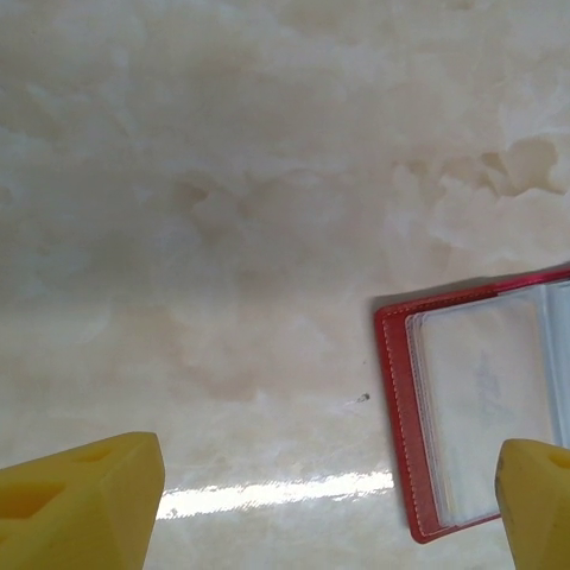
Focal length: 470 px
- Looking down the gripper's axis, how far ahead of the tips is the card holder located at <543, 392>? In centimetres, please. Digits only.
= 10.1
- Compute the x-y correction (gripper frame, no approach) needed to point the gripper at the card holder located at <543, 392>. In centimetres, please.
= 9.7 to the right, 6.3 down
